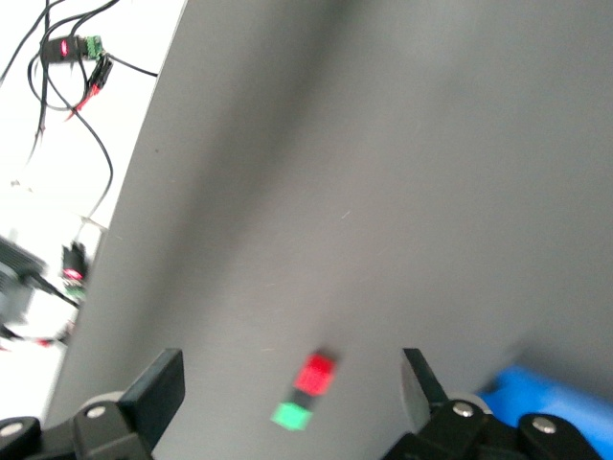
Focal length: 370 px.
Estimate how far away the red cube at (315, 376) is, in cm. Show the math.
Physical span ≈ 6.0 cm
Edges: (307, 393), (325, 357)
Span in pixels = √((325 - 307)² + (393 - 357)²) = 40 px
Distance from the camera = focal length × physical span / span in pixels = 370 × 6.0 / 40 = 55.5 cm
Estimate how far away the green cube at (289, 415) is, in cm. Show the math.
Physical span ≈ 5.2 cm
Edges: (276, 409), (306, 424)
Span in pixels = √((306 - 276)² + (424 - 409)²) = 34 px
Distance from the camera = focal length × physical span / span in pixels = 370 × 5.2 / 34 = 56.6 cm
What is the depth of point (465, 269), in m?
0.495
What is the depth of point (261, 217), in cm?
51.7
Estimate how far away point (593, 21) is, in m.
0.419
